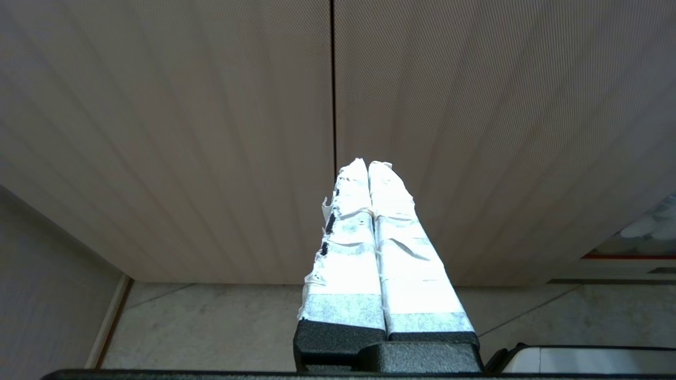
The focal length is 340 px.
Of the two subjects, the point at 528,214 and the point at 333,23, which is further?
the point at 528,214

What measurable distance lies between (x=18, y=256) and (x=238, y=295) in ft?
1.230

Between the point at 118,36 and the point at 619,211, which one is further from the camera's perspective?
the point at 619,211

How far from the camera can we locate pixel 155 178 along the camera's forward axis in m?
0.403

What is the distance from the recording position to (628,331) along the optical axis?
0.709 metres

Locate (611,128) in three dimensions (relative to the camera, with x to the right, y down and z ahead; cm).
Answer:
(25.9, -6.6, 32.8)

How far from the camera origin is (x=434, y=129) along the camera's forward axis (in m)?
0.329

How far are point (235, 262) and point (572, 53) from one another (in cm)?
55.0

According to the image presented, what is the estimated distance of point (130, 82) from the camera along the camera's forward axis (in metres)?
0.290

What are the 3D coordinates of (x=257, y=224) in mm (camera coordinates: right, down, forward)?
(-117, 39, 491)

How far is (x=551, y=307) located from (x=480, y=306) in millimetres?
152

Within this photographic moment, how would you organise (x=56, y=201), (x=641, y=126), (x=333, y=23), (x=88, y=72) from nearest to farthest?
(x=333, y=23) → (x=88, y=72) → (x=641, y=126) → (x=56, y=201)

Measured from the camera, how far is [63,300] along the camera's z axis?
593 mm

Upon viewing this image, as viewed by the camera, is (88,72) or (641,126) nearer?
(88,72)

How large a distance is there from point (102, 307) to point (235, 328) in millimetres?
265

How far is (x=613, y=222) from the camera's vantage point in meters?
0.481

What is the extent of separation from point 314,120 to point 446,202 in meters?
0.215

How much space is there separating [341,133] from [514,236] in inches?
13.46

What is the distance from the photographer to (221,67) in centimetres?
27.5

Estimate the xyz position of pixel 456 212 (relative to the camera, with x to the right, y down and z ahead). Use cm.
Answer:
(15.5, 2.2, 46.2)

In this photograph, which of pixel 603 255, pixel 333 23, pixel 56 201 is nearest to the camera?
pixel 333 23

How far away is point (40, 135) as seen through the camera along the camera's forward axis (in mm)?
349

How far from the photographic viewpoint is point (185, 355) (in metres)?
0.680
